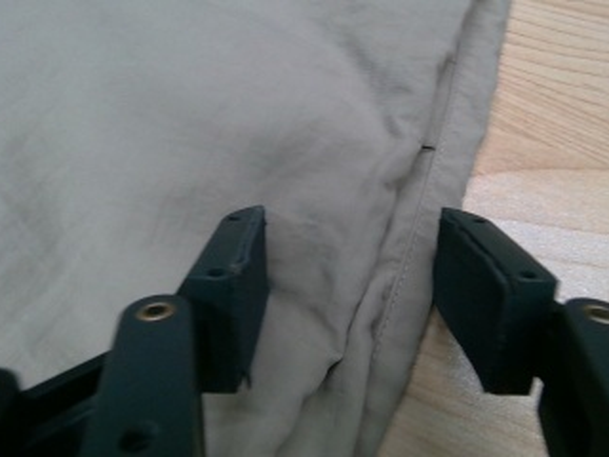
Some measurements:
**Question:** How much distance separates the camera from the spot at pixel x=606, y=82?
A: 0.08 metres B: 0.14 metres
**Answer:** B

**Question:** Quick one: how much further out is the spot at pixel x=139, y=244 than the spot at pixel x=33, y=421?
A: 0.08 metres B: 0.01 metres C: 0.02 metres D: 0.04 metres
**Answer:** D

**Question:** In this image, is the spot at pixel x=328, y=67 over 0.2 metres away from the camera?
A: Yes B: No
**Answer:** B

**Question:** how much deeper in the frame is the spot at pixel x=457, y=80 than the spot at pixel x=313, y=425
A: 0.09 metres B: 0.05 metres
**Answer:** B

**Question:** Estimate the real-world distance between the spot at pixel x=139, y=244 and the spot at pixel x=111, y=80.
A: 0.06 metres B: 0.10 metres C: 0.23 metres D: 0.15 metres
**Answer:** A

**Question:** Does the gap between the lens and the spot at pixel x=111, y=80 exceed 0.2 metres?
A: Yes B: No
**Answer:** B

